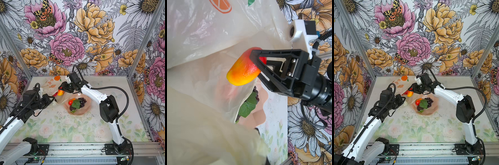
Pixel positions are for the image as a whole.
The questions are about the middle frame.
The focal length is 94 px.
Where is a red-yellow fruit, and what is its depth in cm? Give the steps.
Location: (243, 70)
Endpoints: (237, 59), (257, 76)
Span in the image = √((257 - 237)² + (76 - 59)²) = 26 px
True span ≈ 4.5 cm
Depth = focal length · true span / span in the image = 94 · 4.5 / 26 = 16.3 cm
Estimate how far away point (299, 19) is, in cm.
51.2
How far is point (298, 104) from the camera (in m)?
0.797
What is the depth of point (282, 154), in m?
0.616
